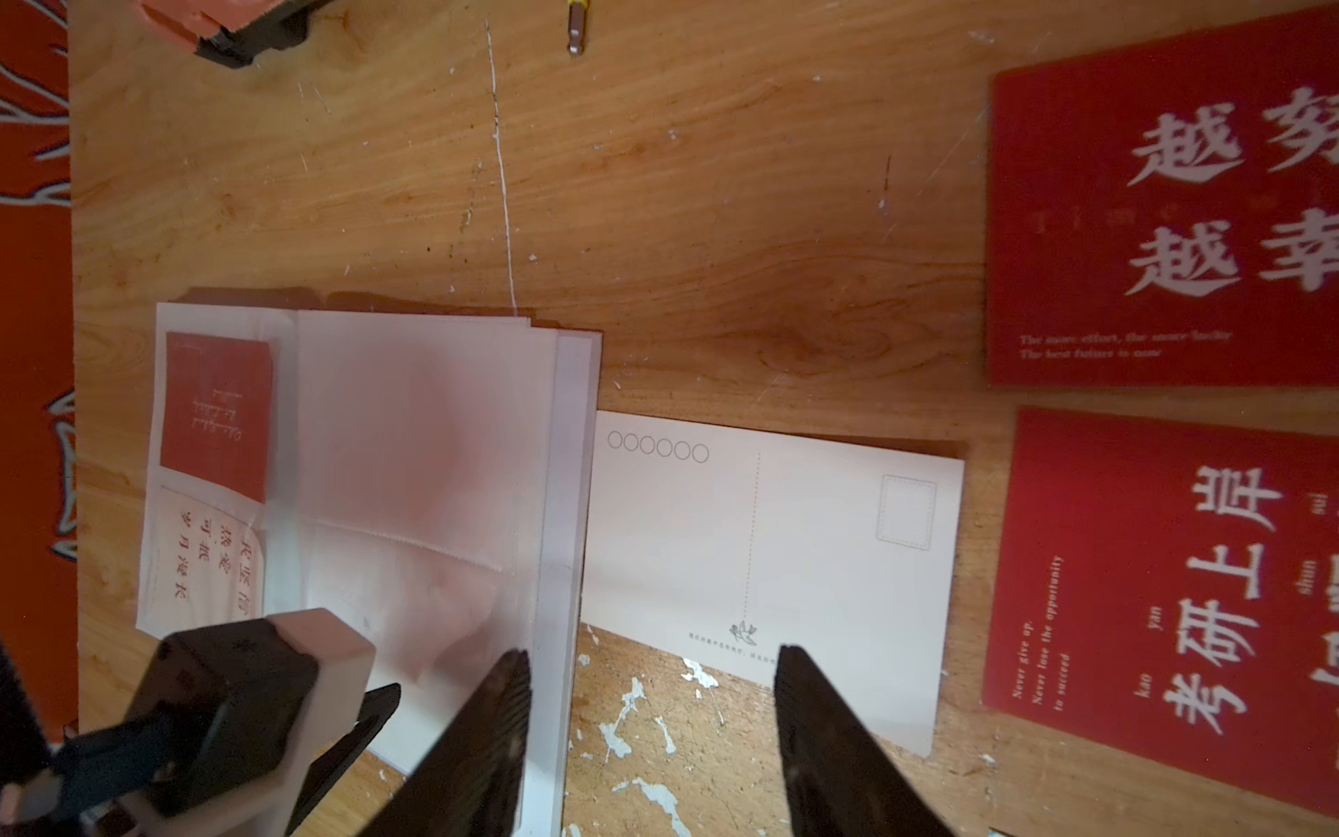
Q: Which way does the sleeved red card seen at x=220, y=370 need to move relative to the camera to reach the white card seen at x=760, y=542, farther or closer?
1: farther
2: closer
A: 2
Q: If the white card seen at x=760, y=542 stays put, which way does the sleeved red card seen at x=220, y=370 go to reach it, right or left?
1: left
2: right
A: 2
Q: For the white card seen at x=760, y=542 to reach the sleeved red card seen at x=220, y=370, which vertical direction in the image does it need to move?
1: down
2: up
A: 2
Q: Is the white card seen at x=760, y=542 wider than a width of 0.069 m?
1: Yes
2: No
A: 1
